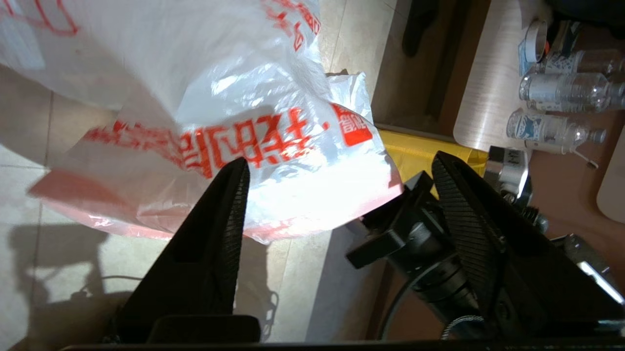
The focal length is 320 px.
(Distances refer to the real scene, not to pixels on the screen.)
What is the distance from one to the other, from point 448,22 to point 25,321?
4.956 ft

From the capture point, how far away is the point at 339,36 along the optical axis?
0.931 metres

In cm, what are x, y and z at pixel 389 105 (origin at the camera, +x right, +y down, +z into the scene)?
(27.7, -26.6, 114.6)

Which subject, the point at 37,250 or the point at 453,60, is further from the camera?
the point at 453,60

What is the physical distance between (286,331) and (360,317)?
0.415 metres

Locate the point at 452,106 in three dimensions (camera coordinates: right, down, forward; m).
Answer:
(0.478, -0.249, 1.085)

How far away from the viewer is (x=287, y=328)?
1097 mm

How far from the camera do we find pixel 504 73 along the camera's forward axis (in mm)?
719

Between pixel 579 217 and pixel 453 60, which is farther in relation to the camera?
pixel 453 60

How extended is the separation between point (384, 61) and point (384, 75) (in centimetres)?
4.6

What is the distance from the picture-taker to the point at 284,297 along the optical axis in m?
1.052

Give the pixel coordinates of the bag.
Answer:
[244,122]

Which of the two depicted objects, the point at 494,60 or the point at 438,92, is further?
the point at 438,92

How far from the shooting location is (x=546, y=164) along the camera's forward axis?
0.869m

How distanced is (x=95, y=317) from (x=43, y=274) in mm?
152

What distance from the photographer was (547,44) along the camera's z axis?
765mm

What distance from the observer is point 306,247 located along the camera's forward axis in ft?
3.477

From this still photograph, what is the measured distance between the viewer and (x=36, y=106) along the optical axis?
0.553 m
